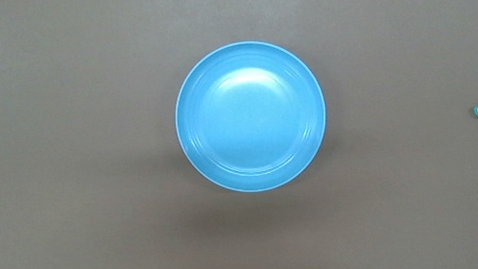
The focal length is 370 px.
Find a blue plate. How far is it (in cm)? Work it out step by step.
Pixel: (251, 109)
Edges: (250, 42), (250, 191)
Size in the image = 191 - 42 = 149 px
Real size ~ 19.5 cm
Depth = focal length * real size / size in the image = 370 * 19.5 / 149 = 48.4 cm
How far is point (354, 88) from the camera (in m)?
0.503
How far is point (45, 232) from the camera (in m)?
0.552
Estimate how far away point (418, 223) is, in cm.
55.8
